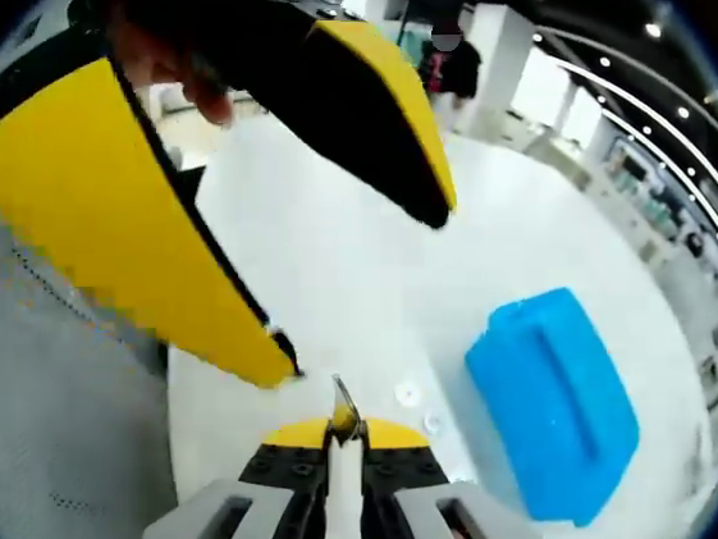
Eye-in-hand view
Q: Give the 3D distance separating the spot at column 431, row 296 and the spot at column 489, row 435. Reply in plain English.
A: Somewhere around 0.127 m.
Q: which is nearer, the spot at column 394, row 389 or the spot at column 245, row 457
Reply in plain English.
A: The spot at column 245, row 457, by the look of it.
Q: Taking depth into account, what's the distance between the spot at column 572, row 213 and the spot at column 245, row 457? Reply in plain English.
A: Looks like 0.770 m.
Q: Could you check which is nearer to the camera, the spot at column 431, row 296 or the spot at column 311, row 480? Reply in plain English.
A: The spot at column 311, row 480 is the nearer one.
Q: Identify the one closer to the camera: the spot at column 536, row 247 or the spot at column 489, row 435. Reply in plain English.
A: The spot at column 489, row 435 is in front.
